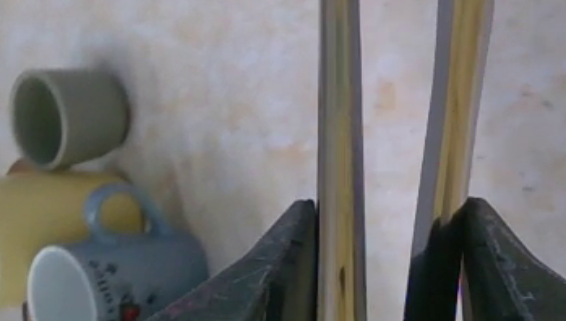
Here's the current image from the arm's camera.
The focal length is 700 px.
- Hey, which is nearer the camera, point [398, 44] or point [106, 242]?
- point [398, 44]
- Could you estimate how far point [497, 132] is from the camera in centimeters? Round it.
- 32 cm
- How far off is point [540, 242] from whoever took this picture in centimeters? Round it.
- 31 cm
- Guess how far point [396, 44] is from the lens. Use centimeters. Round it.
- 35 cm
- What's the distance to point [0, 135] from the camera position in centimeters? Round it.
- 63 cm
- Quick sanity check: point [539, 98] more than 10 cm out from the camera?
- yep
